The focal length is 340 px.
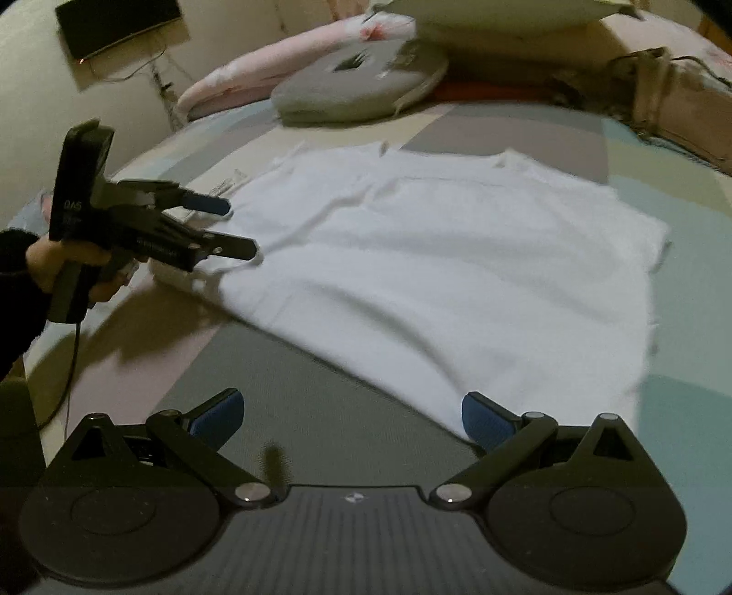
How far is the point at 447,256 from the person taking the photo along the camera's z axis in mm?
211

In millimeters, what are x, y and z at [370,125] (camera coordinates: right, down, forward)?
(26, -286, 462)

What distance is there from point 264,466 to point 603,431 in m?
0.144

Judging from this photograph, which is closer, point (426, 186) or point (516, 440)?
point (516, 440)

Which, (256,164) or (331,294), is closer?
(331,294)

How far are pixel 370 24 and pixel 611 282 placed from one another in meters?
0.764

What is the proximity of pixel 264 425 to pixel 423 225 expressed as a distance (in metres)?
0.166

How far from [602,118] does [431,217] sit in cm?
41.1

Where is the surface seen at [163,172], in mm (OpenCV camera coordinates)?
(-429, -318, 636)

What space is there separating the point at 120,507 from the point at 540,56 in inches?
29.15

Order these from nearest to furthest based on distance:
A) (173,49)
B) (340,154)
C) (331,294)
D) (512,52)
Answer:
(331,294)
(340,154)
(512,52)
(173,49)

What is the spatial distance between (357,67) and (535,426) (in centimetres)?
69.5

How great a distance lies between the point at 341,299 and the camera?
0.211 meters

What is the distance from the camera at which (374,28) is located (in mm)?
558

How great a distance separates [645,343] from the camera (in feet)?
0.421

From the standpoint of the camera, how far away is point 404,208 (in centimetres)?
25.5

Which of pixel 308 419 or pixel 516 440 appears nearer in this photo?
pixel 516 440

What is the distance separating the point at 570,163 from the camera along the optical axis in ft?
0.901

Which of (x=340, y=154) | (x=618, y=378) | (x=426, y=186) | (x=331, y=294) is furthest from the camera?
(x=340, y=154)

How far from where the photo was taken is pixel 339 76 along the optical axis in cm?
48.6

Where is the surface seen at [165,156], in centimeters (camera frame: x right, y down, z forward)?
(-52.0, -43.5, 76.9)

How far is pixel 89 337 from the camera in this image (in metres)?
0.274

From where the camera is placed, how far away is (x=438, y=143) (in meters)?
0.356
